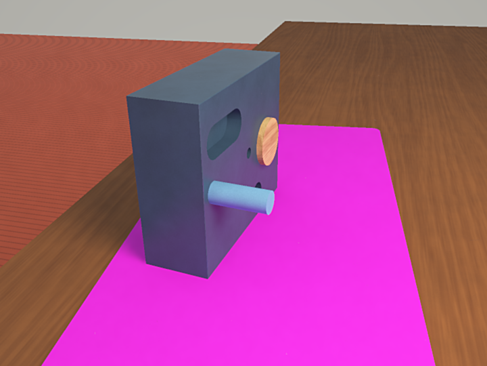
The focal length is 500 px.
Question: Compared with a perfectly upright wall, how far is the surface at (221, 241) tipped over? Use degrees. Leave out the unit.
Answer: 0

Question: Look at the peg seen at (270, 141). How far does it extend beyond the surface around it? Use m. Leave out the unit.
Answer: 0.006

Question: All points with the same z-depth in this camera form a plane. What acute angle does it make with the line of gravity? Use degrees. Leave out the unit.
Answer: 26

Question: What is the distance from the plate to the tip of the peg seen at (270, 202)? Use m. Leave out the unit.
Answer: 0.052

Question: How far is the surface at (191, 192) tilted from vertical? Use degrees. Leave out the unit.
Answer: 0

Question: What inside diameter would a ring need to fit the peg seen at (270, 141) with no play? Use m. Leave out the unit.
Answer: 0.051

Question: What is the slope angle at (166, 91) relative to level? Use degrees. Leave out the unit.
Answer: 0

